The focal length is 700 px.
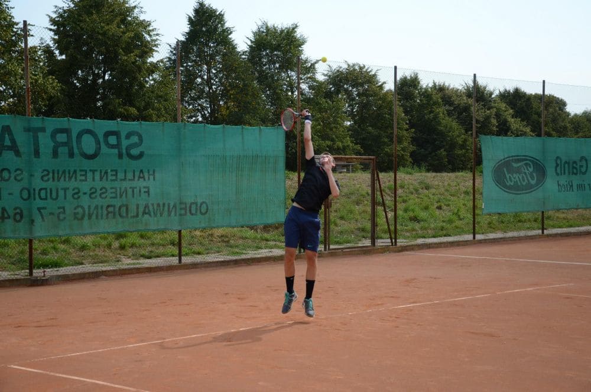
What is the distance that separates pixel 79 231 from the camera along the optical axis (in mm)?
11266

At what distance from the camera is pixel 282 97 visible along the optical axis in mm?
45094

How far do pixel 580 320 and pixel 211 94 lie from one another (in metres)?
41.4

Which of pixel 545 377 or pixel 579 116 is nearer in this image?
pixel 545 377

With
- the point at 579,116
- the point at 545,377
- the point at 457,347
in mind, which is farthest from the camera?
the point at 579,116

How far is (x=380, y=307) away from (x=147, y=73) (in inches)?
1044

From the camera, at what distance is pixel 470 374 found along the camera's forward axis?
534cm

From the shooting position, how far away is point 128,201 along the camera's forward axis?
11.8m

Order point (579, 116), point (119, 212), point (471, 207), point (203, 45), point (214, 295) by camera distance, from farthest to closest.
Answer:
point (203, 45)
point (471, 207)
point (579, 116)
point (119, 212)
point (214, 295)

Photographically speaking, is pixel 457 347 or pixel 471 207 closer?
pixel 457 347

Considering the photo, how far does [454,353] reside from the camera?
6.01 m

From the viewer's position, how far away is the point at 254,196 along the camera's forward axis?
13.6 m

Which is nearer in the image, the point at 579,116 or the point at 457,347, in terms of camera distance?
the point at 457,347

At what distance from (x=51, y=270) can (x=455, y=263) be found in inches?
283

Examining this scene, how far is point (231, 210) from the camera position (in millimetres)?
13297

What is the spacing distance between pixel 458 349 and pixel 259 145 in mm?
8284

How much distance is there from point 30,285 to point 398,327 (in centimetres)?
623

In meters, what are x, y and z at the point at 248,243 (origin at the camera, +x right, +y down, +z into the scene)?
(-1.08, 1.09, 16.20)

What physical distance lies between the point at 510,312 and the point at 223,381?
4.14 metres

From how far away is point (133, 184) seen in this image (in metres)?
11.9

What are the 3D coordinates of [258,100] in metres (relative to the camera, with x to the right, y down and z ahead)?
(-2.34, -6.06, 44.50)

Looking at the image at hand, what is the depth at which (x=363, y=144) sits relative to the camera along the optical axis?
23719mm

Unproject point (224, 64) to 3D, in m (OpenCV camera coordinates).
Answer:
(-4.95, -9.13, 48.91)
